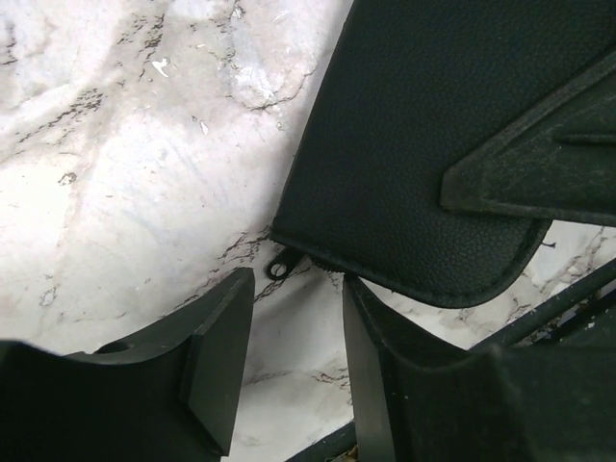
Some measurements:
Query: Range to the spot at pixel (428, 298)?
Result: Somewhere near 130 millimetres.
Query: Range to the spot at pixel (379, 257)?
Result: Somewhere near 135 millimetres.
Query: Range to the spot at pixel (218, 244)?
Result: Somewhere near 151 millimetres.
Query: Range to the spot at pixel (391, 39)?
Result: Somewhere near 131 millimetres.
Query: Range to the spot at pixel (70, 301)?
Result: Somewhere near 138 millimetres.
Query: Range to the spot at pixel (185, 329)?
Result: Somewhere near 87 millimetres.
